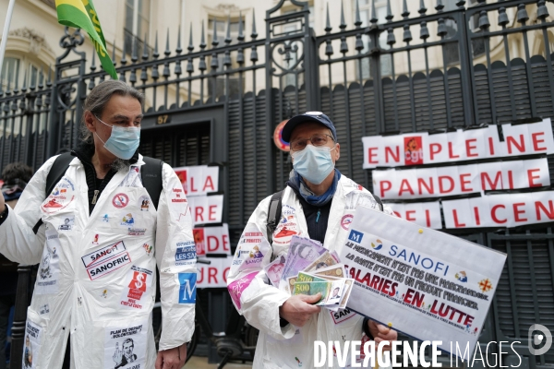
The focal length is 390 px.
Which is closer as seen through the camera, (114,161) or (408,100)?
(114,161)

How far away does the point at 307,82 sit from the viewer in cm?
480

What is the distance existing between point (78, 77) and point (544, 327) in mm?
6849

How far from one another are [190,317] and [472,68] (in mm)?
4056

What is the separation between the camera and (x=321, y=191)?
83.9 inches

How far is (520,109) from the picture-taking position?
428 centimetres

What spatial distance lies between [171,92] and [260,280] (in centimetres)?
1155

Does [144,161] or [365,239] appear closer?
[365,239]

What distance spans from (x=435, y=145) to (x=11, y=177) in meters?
4.70

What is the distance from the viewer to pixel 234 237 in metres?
5.15

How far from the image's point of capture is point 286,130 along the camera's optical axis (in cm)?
221

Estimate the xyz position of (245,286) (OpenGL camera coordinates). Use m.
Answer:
(-0.15, -0.48, -1.88)

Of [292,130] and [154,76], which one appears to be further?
[154,76]

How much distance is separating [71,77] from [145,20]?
344 inches

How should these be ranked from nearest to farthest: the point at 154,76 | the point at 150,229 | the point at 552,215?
the point at 150,229 → the point at 552,215 → the point at 154,76

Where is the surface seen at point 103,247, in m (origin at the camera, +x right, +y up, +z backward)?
(-0.83, -0.30, -1.90)

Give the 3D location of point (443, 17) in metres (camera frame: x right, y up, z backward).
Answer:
(1.89, 1.90, -4.47)

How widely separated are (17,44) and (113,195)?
1073 centimetres

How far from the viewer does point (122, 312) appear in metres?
1.86

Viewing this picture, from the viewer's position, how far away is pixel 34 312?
1.95m

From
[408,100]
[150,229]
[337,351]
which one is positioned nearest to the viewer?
[337,351]

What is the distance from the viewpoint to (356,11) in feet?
15.9

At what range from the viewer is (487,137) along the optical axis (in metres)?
4.17
